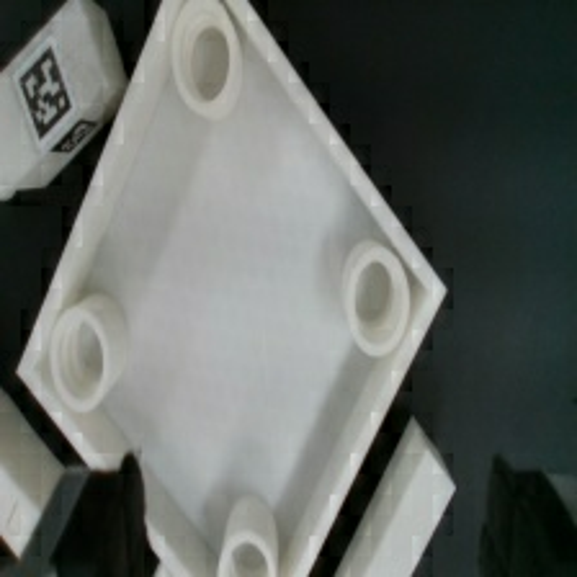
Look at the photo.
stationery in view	False
